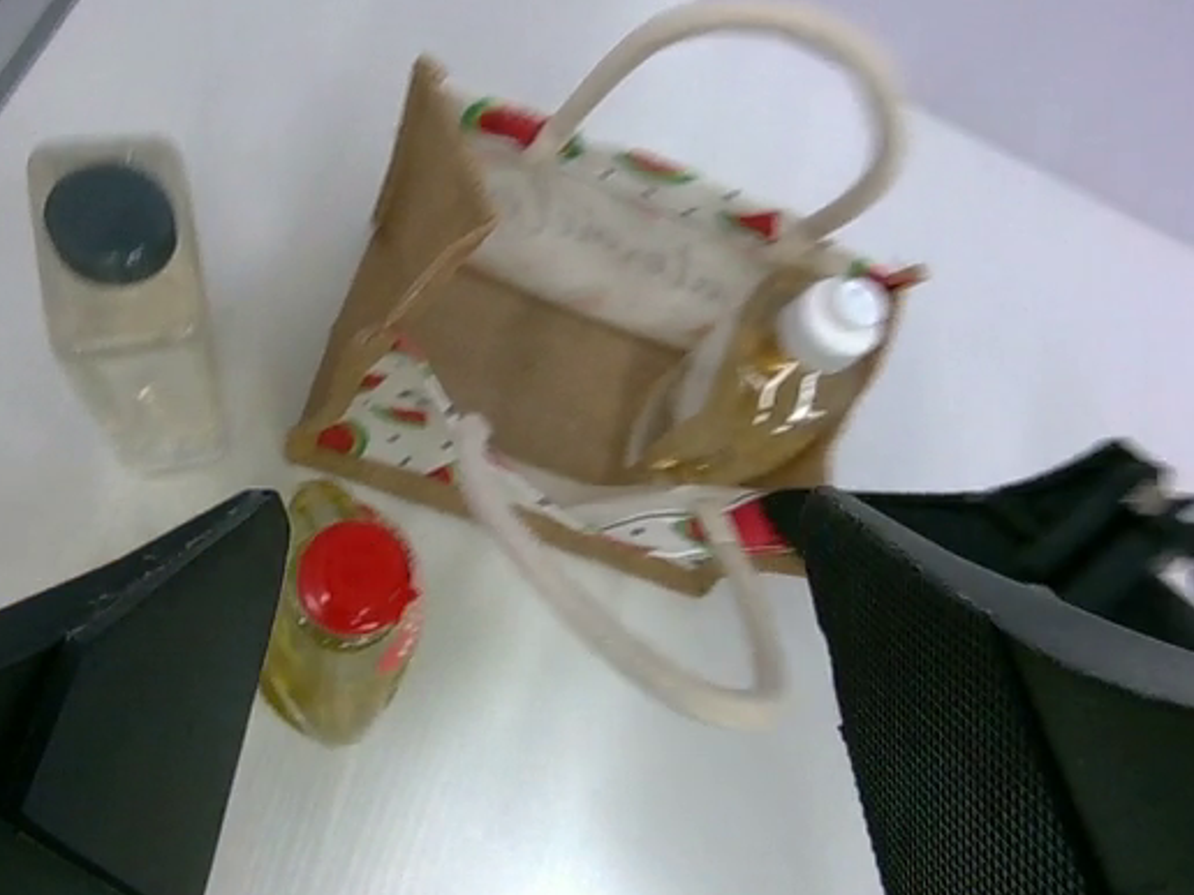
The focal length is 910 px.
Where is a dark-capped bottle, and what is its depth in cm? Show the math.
Pixel: (123, 301)
Opposite edges: (46, 317), (203, 293)
Size in pixels = sqrt((203 - 46)**2 + (317 - 293)**2) = 159 px
Real size ~ 4.6 cm
Distance = focal length * real size / size in pixels = 910 * 4.6 / 159 = 26.3 cm
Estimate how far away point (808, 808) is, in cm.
44.8
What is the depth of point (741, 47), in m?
0.60
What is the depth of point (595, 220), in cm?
38.9
